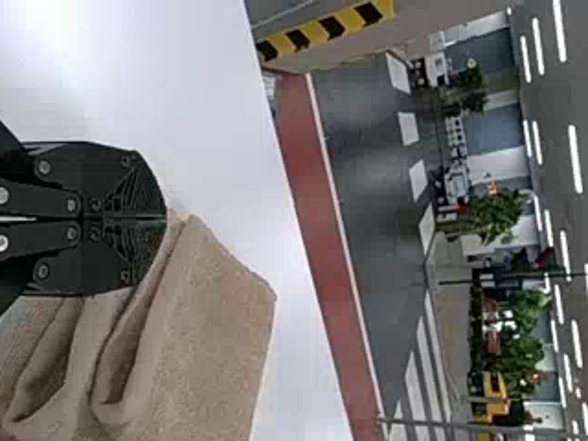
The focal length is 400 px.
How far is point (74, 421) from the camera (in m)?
0.23
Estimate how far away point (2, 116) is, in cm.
23.6
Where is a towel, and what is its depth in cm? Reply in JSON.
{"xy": [136, 368], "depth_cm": 25.3}
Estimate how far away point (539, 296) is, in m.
11.03
